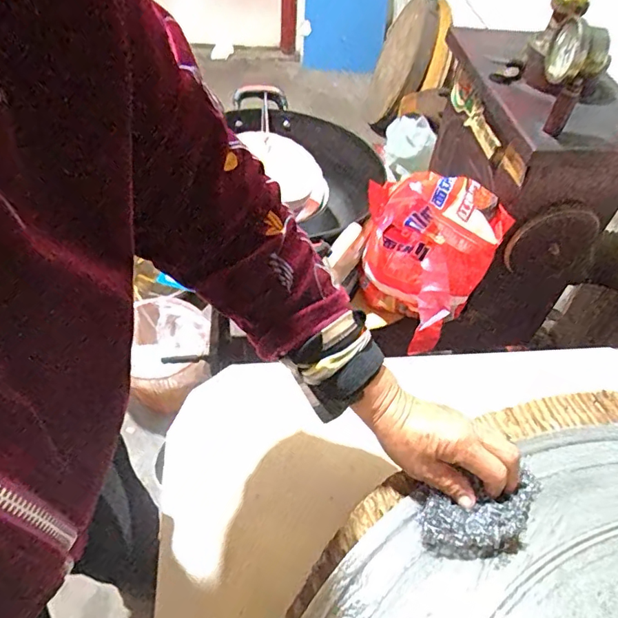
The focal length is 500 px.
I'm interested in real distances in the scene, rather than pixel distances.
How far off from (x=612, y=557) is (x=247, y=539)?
1.014ft

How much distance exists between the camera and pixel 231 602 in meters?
0.42

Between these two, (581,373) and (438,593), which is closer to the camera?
(438,593)

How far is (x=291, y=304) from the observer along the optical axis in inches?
14.44

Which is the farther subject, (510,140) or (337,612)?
(510,140)

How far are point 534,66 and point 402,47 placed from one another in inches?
68.28

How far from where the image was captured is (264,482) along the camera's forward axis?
49.9 cm

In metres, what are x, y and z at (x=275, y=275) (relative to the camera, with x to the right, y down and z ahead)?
(-0.023, -0.023, 0.361)

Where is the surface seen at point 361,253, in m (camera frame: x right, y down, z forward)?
(0.081, -0.083, 0.769)

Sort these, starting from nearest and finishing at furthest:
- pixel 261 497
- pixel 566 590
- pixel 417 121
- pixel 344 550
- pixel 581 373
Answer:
pixel 566 590
pixel 344 550
pixel 261 497
pixel 581 373
pixel 417 121

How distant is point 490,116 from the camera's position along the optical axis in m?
0.69

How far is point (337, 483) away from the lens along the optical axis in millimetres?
504

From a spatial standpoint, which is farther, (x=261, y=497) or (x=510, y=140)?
(x=510, y=140)

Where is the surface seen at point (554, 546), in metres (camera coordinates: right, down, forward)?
(0.187, 0.181, 0.358)

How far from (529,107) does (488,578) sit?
2.029 feet

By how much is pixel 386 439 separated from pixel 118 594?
2.861 feet

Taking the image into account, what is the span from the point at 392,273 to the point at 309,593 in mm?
466

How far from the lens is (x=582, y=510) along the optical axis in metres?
0.39

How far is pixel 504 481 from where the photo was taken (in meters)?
0.40

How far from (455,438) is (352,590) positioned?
14.1 cm

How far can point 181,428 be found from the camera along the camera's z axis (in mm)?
520

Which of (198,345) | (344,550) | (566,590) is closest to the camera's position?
(566,590)

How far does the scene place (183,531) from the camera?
45.7 cm
